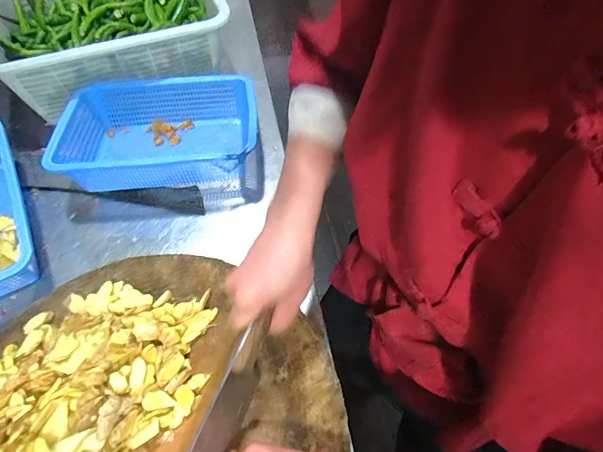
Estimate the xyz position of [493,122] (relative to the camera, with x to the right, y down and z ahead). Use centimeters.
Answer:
(10.7, -5.8, 20.8)

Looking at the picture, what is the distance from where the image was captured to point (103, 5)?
2.303 feet

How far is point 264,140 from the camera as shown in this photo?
69.4cm

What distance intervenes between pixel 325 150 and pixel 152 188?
36.0 centimetres

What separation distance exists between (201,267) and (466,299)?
0.324 meters

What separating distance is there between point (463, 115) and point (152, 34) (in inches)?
23.36

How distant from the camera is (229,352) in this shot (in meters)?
0.432

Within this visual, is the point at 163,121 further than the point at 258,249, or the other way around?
the point at 163,121

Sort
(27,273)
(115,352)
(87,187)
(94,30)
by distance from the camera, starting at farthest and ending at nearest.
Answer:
(94,30) > (87,187) > (27,273) > (115,352)

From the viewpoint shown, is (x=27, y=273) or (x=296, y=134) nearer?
(x=296, y=134)

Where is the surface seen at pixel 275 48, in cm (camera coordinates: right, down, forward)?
(-15.7, -108.9, 229.3)

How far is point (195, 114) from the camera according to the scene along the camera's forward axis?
2.313ft

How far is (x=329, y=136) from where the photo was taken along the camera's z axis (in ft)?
1.172

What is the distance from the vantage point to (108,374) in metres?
0.382

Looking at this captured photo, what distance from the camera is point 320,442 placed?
0.377 metres

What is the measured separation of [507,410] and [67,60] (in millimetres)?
737

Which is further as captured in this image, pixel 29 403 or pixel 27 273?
pixel 27 273

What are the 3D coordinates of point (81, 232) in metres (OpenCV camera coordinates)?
(-0.341, 0.011, 0.583)

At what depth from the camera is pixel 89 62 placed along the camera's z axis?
24.58 inches

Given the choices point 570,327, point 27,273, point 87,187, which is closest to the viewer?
point 570,327

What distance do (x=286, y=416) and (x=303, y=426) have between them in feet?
0.069

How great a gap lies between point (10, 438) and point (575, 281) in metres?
0.472

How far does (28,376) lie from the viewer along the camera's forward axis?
376 millimetres
